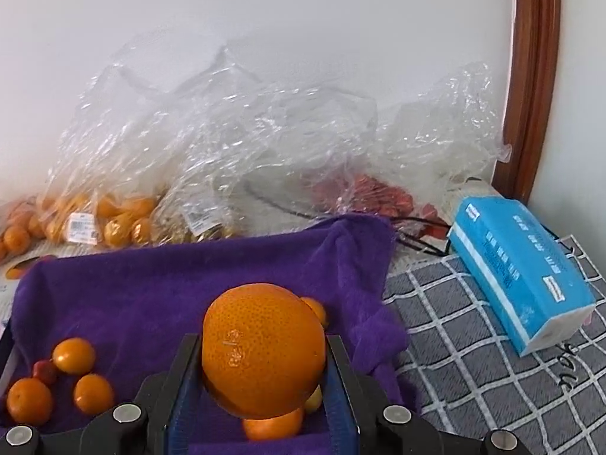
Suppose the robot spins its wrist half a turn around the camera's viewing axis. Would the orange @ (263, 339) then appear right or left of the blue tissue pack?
right
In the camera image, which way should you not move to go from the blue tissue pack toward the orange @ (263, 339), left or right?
right
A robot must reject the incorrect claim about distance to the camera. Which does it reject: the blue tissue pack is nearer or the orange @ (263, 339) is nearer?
the blue tissue pack is nearer
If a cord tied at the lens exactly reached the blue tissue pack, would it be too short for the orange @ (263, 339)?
no
